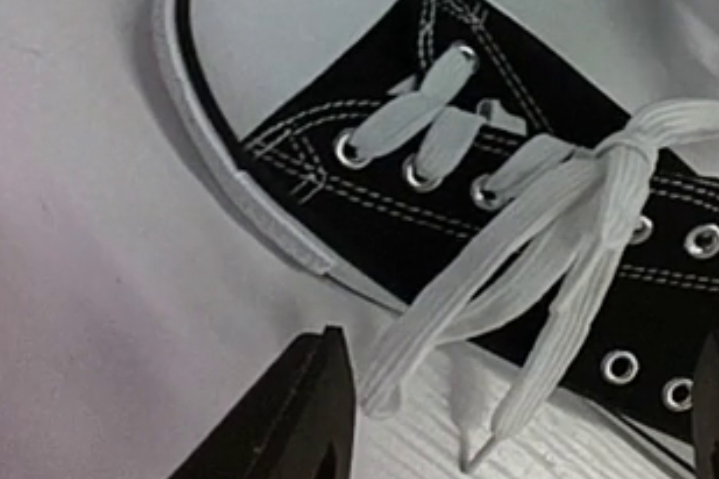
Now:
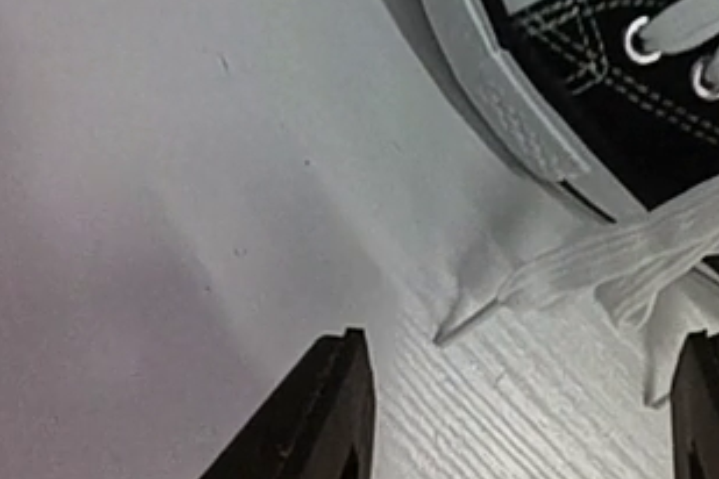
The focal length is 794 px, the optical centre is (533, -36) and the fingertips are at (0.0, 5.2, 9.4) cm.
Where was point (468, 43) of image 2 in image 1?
[220, 168]
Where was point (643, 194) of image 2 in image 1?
[385, 279]
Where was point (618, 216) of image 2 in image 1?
[381, 299]
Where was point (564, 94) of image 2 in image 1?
[296, 202]
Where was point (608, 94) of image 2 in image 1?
[331, 198]
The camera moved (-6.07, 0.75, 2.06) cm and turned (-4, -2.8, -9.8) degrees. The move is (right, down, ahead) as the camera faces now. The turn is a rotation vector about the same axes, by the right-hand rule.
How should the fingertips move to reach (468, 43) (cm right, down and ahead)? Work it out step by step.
Match in image 1: (220, 168)
Lens distortion: too large to triangulate
Depth ~ 16.6 cm
Right of the camera = (x - centre x) * depth / focal length = (468 - 533) * 16.6 / 794 = -1.4 cm
Down from the camera = (y - centre y) * depth / focal length = (43 - (-36)) * 16.6 / 794 = 1.7 cm
Offset = (right, down, depth) - fingertips = (-1.4, 1.7, 16.6) - (0.0, 5.2, 9.4) = (-1.4, -3.5, 7.2) cm
Is that point where the fingertips would close? no
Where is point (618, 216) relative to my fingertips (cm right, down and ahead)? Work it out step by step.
Match in image 1: (381, 299)
Lens distortion: too large to triangulate
Depth ~ 17.0 cm
Right of the camera ~ 1.9 cm
Down from the camera ~ 5.6 cm
Offset = (right, down, depth) - fingertips = (1.9, 5.6, 17.0) - (0.0, 5.2, 9.4) = (1.9, 0.4, 7.6) cm
Is that point where the fingertips would close? no
